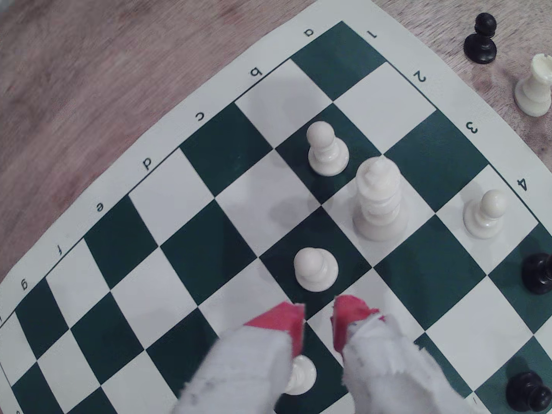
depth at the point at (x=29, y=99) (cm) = 29.0
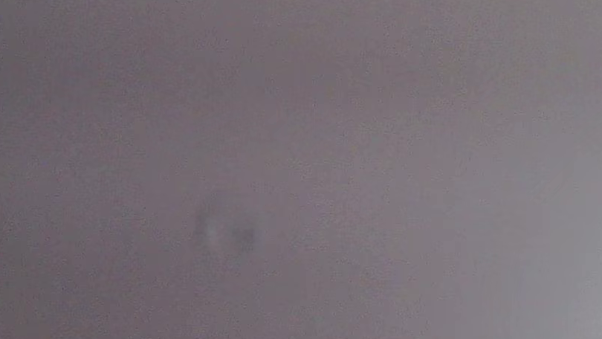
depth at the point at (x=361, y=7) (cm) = 158.3
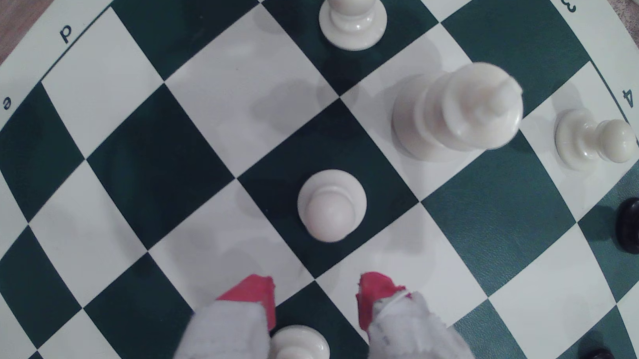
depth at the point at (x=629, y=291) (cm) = 13.0
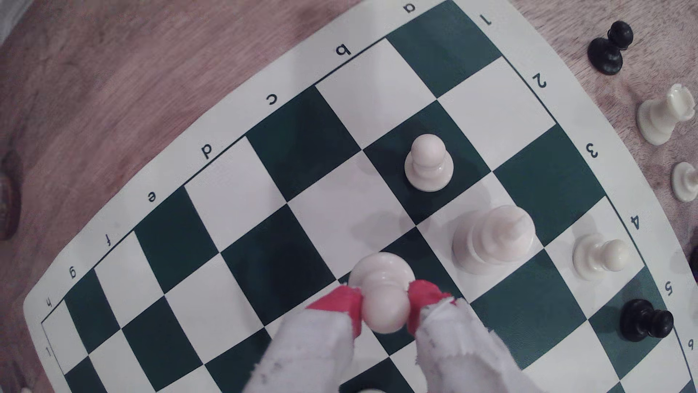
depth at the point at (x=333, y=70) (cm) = 18.5
